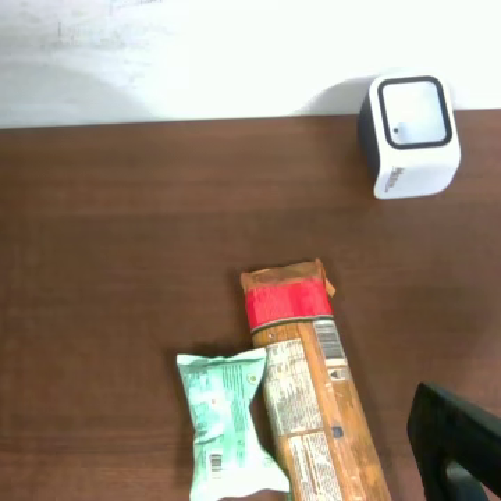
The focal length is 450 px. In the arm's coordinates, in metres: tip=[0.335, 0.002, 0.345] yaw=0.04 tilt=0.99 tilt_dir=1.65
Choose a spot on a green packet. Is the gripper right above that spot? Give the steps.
Green packet: pixel (237, 471)
Going straight down, the gripper lands at: (211, 490)
Offset right in the image ≈ 0.023 m
Offset up in the image ≈ 0.014 m
Image right, in the arm's axes = (cos(yaw), sin(yaw)) = (cos(0.04), sin(0.04)) = (0.999, 0.040)
Image up, in the arm's axes = (-sin(yaw), cos(yaw)) = (-0.040, 0.999)
Move = offset right × image right + offset up × image up = 0.023 × (0.999, 0.040) + 0.014 × (-0.040, 0.999) = (0.022, 0.015) m
New position = tip + move = (0.335, 0.002) + (0.022, 0.015) = (0.357, 0.017) m
Length of the move = √(0.022² + 0.015²) = 0.027 m
Lined up (within 0.02 m)? 0.027 ≥ 0.02, so no
